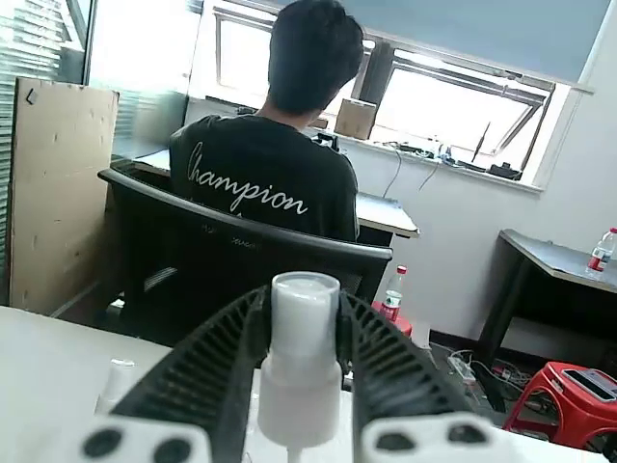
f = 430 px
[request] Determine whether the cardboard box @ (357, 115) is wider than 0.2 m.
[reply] No.
